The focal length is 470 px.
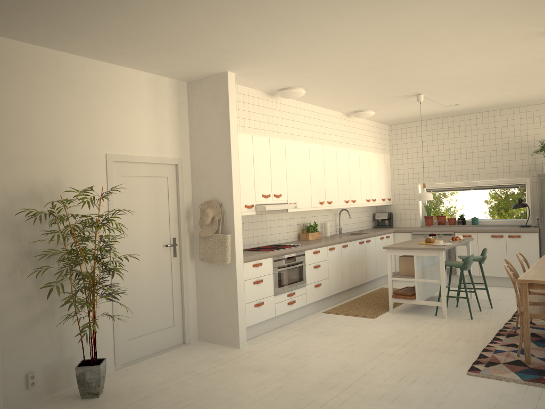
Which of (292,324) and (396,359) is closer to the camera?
(396,359)

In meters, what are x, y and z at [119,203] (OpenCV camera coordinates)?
(-1.48, 0.02, 4.56)

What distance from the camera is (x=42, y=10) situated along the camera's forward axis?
129 inches

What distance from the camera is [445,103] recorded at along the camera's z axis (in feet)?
23.6

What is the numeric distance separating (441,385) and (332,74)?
10.9 feet

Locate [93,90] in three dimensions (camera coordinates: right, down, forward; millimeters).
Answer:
(-1646, -1020, 4350)

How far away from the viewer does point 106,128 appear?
4443 millimetres

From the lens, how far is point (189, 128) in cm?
530

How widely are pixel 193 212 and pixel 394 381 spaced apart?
8.91 feet

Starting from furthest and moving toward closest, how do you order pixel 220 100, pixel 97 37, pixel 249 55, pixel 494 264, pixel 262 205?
pixel 494 264 → pixel 262 205 → pixel 220 100 → pixel 249 55 → pixel 97 37

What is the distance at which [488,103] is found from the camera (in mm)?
7314

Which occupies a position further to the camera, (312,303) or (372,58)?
(312,303)

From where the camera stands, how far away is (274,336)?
209 inches

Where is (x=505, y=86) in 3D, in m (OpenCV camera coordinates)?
(3.06, -1.51, 6.20)

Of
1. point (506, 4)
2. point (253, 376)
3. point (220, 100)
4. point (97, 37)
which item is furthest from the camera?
point (220, 100)

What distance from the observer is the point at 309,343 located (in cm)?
498

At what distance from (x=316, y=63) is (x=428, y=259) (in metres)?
3.15

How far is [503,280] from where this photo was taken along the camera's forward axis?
7508mm

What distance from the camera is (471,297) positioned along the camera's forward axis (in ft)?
22.2

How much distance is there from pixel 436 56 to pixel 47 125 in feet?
12.2

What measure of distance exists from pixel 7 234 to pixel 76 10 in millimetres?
1785

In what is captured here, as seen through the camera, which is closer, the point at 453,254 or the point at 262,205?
the point at 262,205

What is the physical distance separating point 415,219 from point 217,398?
6136mm
